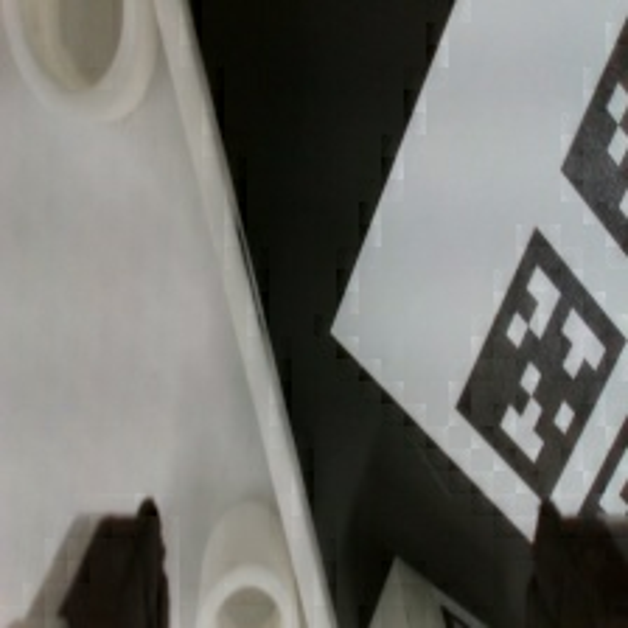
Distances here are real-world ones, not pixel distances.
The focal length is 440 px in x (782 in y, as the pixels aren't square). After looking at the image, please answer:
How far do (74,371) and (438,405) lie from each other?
13.1 cm

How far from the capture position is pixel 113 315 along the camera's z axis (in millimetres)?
145

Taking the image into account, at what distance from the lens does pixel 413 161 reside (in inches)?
6.27

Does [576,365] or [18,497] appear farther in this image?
[576,365]

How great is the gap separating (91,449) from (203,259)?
0.170 feet

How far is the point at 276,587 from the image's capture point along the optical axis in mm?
134

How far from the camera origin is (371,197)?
16.1cm

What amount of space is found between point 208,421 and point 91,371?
3.9 cm

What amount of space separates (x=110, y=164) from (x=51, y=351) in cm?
3.9

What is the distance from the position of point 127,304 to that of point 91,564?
8.1 centimetres

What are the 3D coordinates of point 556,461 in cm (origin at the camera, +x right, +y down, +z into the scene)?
(9.8, 3.5, 18.3)

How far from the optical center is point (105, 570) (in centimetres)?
7.2

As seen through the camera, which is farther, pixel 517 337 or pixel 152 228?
pixel 517 337

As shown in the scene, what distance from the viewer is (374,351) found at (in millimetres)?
171

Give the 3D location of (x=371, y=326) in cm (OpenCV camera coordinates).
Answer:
(2.0, 0.4, 16.9)

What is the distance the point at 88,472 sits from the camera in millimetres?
149

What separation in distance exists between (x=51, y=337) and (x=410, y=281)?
12.3 centimetres

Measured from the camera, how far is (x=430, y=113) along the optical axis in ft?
0.51

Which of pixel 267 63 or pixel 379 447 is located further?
pixel 379 447

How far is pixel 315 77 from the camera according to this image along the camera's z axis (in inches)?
6.01

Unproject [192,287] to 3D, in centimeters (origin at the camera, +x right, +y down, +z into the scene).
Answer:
(-4.2, -0.4, 14.7)
